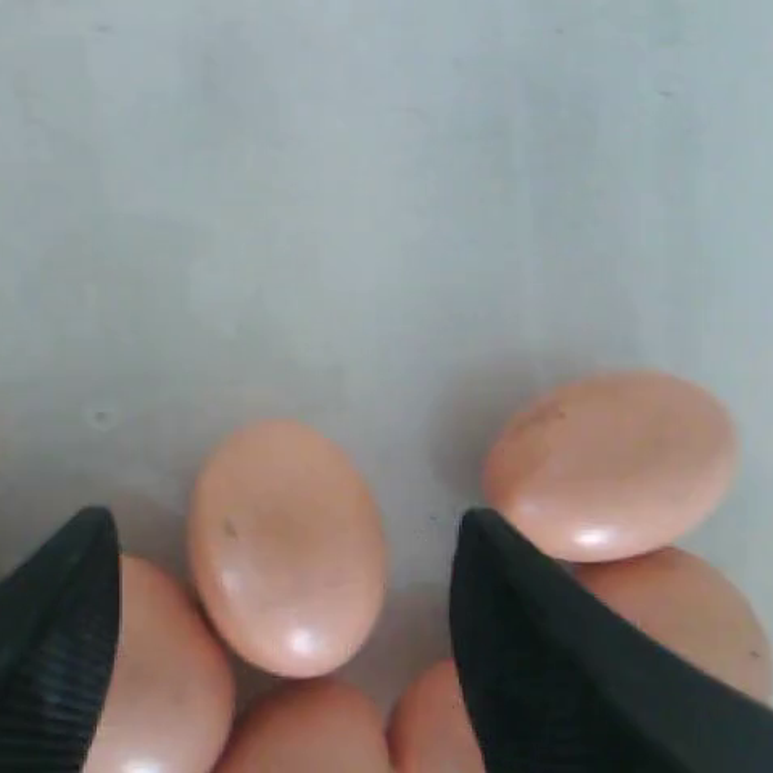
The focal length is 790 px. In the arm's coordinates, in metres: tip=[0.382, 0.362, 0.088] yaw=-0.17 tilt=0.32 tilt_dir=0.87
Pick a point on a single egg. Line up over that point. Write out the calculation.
Single egg: pixel (290, 564)
Going straight down, the gripper lands at: (253, 491)
Error right in the image ≈ 0.007 m
Error up in the image ≈ -0.014 m
Image right, in the arm's axes = (cos(yaw), sin(yaw)) = (cos(-0.17), sin(-0.17)) = (0.986, -0.169)
Image up, in the arm's axes = (-sin(yaw), cos(yaw)) = (0.169, 0.986)
Move = error right · image right + error up · image up = 0.007 · (0.986, -0.169) + (-0.014) · (0.169, 0.986) = (0.005, -0.015) m
Goal = tip + move = (0.382, 0.362) + (0.005, -0.015) = (0.387, 0.347) m
Length of the move = √(0.005² + (-0.015)²) = 0.016 m
Lined up to begin with (within 0.02 m)? 0.016 < 0.02, so yes
